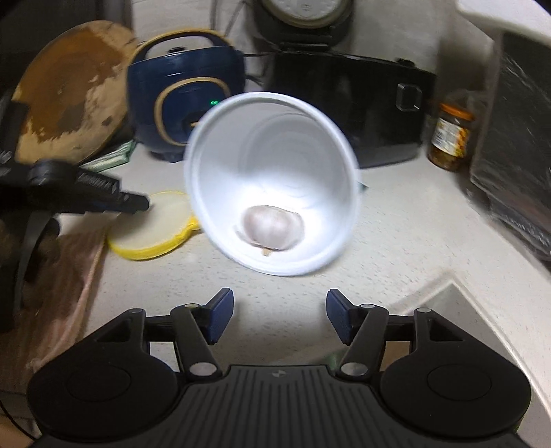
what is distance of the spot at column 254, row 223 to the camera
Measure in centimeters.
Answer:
22.7 centimeters
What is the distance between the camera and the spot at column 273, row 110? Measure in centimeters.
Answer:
18.5 centimeters
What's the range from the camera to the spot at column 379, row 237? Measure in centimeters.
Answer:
25.9 centimeters
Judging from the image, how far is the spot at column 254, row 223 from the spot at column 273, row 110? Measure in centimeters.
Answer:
9.8 centimeters
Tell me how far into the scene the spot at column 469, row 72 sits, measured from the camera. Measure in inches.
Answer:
13.2 inches
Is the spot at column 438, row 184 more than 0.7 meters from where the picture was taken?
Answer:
no
